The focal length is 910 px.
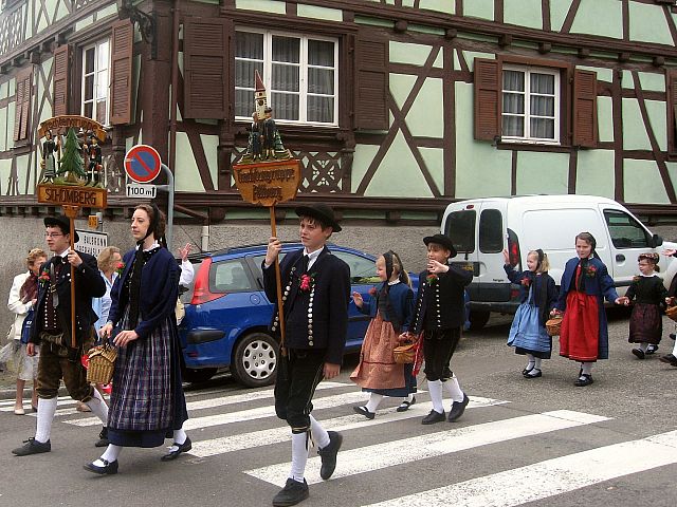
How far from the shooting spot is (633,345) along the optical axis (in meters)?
12.2

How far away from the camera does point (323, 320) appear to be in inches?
227

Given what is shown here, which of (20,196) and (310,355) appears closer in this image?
(310,355)

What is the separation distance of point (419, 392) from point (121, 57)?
8.28m

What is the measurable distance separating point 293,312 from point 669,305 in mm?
6201

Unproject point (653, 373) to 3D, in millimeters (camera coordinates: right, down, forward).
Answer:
(3478, 1327, 10086)

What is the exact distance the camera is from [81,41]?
16.7 metres

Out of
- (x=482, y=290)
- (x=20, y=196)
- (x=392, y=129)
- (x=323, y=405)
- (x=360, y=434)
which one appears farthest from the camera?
(x=20, y=196)

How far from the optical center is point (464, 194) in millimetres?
17016

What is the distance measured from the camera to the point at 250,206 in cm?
1495

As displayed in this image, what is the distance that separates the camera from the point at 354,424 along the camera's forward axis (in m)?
7.98

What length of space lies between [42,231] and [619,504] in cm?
1584

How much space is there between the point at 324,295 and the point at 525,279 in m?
4.84

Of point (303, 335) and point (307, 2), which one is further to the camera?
point (307, 2)

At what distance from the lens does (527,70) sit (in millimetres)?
17781

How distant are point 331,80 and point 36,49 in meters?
7.18

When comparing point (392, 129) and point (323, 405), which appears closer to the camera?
point (323, 405)

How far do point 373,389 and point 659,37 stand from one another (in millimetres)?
14111

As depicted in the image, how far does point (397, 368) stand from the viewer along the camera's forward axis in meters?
8.29

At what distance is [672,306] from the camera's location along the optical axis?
10359mm

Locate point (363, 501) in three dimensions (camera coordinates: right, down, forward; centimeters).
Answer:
(15, 151, 557)

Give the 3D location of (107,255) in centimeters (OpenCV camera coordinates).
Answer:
(-242, 2, 954)

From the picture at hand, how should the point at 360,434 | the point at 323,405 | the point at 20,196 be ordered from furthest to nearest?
the point at 20,196
the point at 323,405
the point at 360,434
